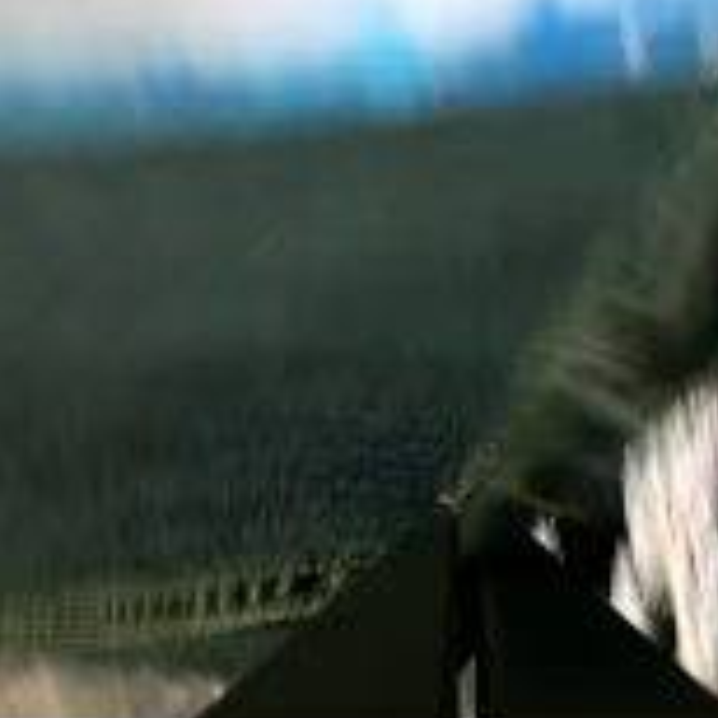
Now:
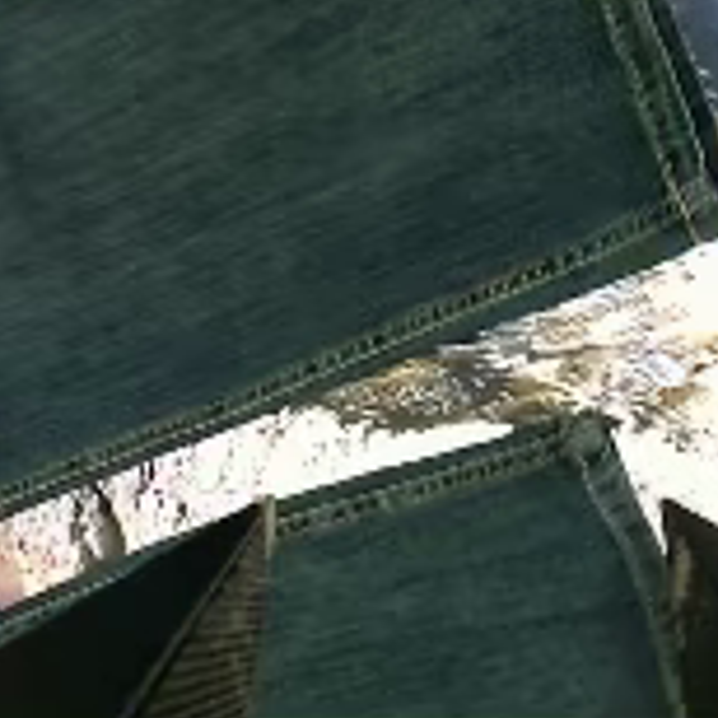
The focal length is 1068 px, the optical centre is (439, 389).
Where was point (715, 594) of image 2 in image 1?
on the gripper
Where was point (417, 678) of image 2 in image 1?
out of view
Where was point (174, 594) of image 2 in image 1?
on the gripper
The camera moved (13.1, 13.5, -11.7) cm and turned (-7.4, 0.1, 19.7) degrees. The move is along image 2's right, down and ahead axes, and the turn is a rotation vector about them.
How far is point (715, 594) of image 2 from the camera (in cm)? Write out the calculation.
Same point in image 1: it moves with the camera, so can't triangulate
Estimated depth ≈ 14.1 cm
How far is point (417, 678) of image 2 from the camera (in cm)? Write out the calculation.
Same point in image 1: out of view, so can't triangulate
Estimated depth ≈ 50.5 cm
